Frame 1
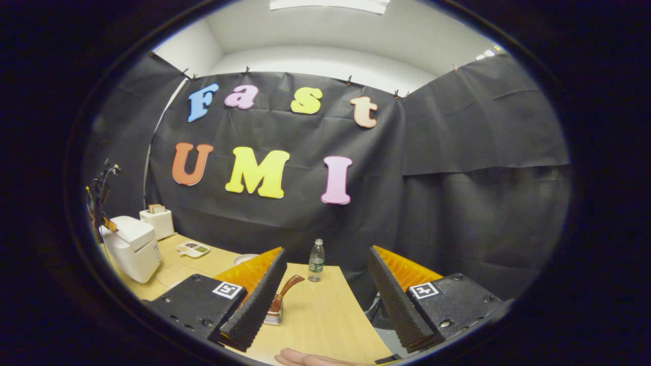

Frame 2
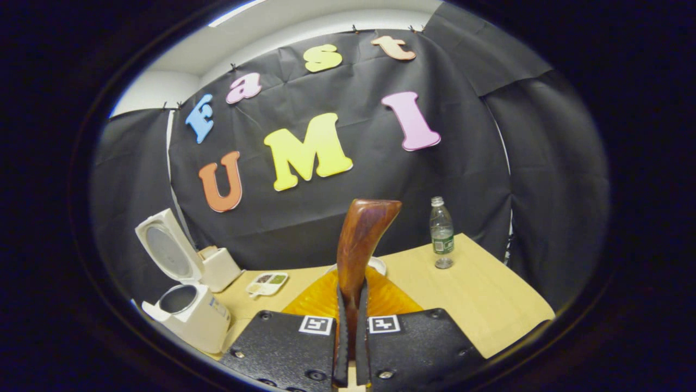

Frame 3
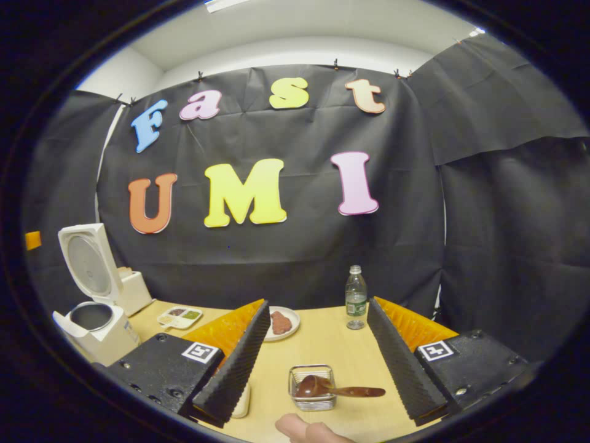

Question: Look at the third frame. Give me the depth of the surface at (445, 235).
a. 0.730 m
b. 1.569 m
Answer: a. 0.730 m

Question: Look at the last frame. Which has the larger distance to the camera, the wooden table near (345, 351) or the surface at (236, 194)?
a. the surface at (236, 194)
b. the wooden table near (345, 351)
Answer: a. the surface at (236, 194)

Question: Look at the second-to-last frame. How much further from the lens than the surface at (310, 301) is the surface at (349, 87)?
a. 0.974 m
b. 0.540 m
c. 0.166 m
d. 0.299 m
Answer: b. 0.540 m

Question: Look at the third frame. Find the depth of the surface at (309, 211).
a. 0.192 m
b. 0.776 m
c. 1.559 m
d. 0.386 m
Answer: b. 0.776 m

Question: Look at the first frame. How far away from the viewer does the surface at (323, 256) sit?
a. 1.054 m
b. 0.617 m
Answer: b. 0.617 m

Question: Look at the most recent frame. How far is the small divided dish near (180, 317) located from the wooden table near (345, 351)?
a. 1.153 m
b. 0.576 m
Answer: b. 0.576 m

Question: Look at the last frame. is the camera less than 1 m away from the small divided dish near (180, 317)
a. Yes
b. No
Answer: a. Yes

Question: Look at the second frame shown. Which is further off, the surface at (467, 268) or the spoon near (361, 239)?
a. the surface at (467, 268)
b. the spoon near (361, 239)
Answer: a. the surface at (467, 268)

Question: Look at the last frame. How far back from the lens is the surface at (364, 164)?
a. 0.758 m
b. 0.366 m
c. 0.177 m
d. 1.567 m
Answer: a. 0.758 m

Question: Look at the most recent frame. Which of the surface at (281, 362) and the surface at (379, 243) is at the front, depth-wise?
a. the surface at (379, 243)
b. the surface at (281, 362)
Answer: b. the surface at (281, 362)

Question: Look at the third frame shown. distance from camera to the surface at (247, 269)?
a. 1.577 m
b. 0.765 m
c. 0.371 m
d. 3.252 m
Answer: b. 0.765 m

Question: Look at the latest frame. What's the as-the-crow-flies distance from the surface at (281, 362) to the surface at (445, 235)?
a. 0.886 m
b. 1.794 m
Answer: a. 0.886 m

